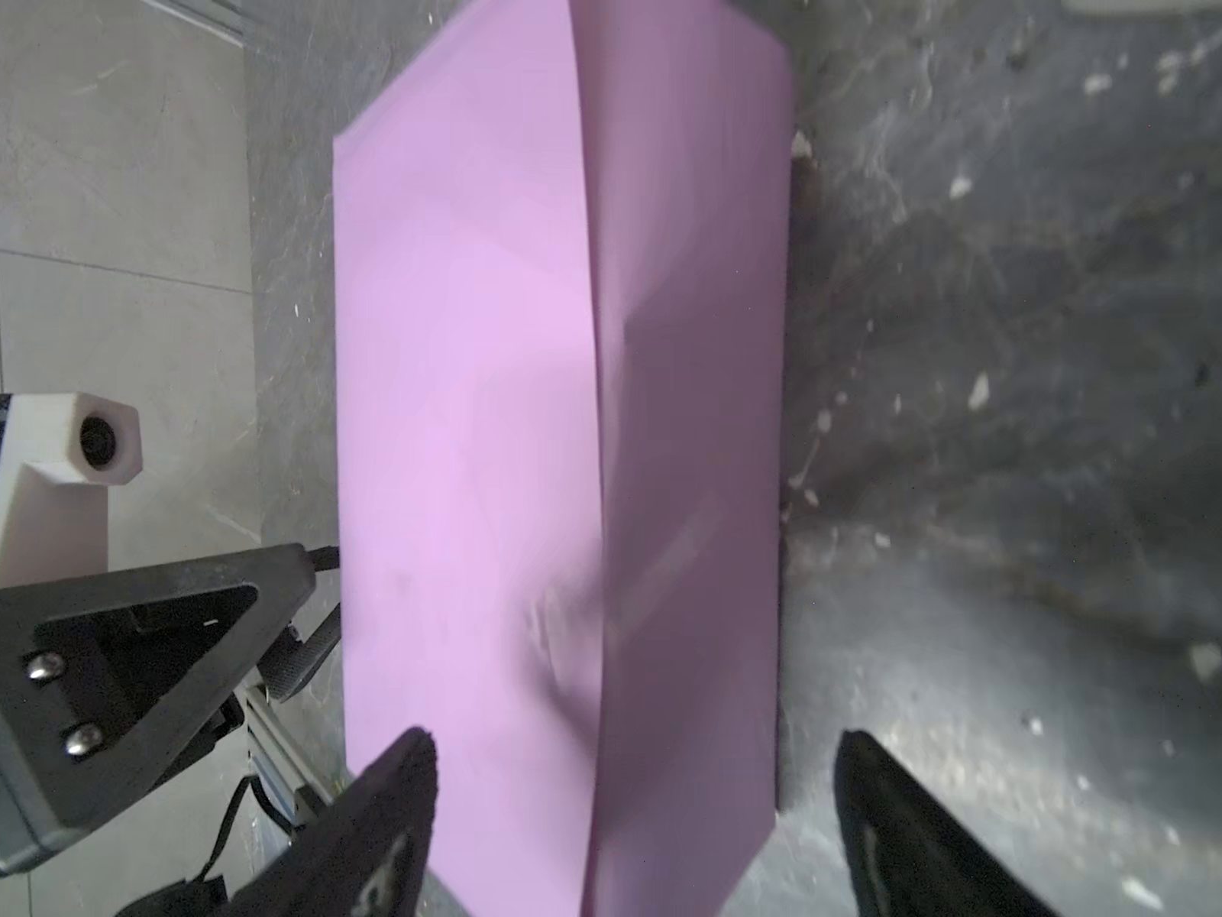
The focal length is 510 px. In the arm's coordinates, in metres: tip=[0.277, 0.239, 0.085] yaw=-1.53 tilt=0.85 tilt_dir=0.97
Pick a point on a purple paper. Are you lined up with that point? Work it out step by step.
Purple paper: at (560, 173)
Going straight down, the gripper lands at: (806, 643)
Offset right in the picture ≈ -0.010 m
Offset up in the picture ≈ 0.099 m
Picture right, in the arm's axes = (cos(yaw), sin(yaw)) = (cos(-1.53), sin(-1.53)) = (0.041, -0.999)
Picture up, in the arm's axes = (-sin(yaw), cos(yaw)) = (0.999, 0.041)
Move = offset right · picture right + offset up · picture up = -0.010 · (0.041, -0.999) + 0.099 · (0.999, 0.041) = (0.098, 0.014) m
New position = tip + move = (0.277, 0.239) + (0.098, 0.014) = (0.375, 0.253) m
Distance to move = √(0.098² + 0.014²) = 0.099 m
Lined up (within 0.02 m)? 0.099 ≥ 0.02, so no
